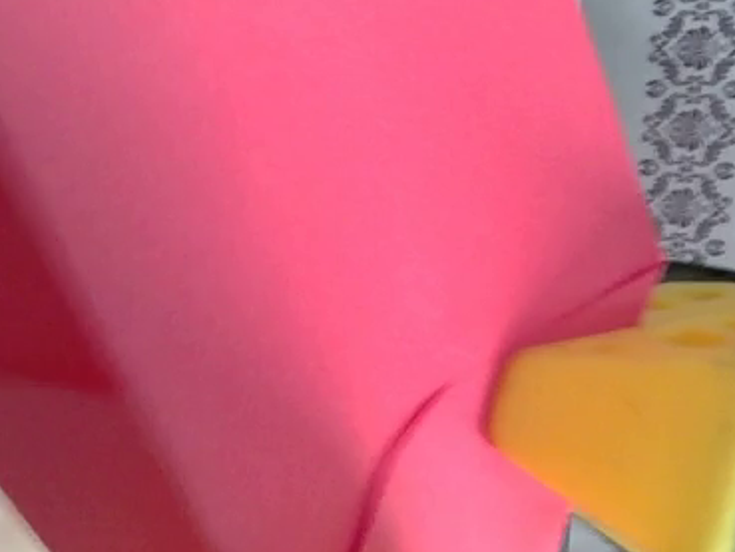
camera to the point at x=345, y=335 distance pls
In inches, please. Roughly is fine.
3 inches
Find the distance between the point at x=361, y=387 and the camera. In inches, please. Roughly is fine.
3 inches
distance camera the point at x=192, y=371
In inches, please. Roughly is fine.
3 inches
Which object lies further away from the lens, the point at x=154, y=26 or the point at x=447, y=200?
the point at x=447, y=200
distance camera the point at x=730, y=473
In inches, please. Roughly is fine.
3 inches
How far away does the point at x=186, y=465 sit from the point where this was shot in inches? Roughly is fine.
3 inches
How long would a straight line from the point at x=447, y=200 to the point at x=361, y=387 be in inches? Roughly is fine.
1 inch
